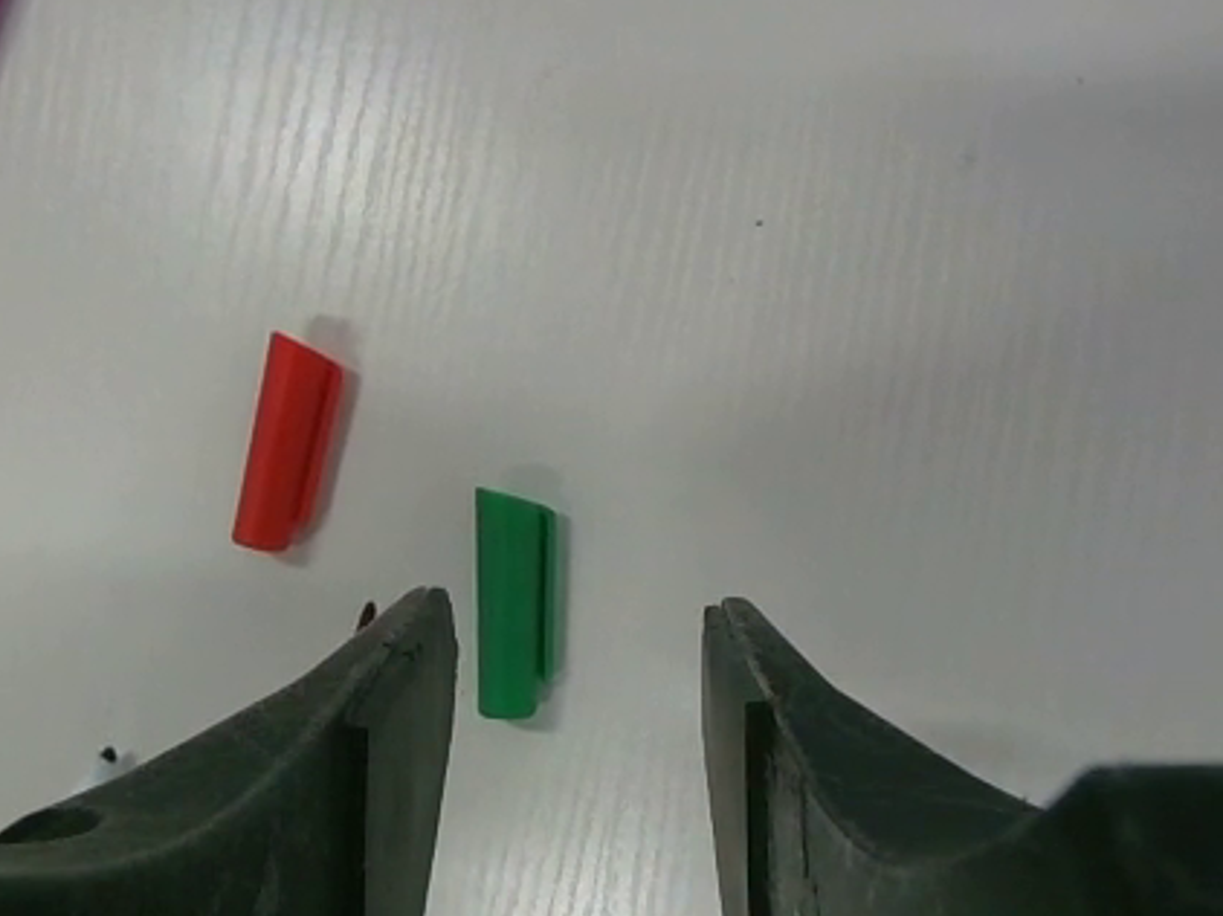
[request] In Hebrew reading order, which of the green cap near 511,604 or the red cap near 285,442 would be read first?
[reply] the green cap
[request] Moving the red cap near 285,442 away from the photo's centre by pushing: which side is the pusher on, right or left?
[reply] right
